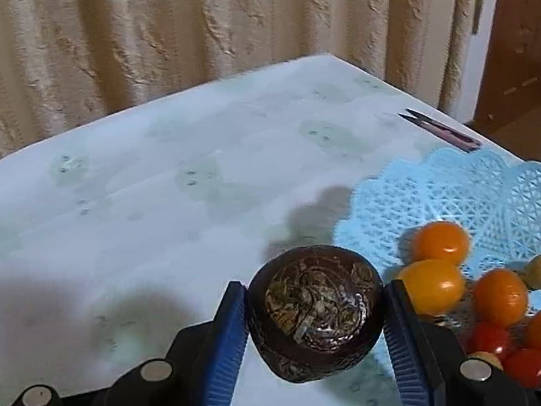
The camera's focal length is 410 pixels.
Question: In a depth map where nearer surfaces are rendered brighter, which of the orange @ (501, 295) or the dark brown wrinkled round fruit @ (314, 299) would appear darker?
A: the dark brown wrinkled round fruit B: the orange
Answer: B

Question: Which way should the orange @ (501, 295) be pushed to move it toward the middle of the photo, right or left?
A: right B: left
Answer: B

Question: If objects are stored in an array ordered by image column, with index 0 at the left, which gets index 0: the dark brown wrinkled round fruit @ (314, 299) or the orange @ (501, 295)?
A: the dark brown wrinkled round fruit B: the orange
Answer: A

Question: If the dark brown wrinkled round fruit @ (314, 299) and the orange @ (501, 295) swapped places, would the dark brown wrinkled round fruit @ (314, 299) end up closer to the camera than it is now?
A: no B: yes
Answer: A

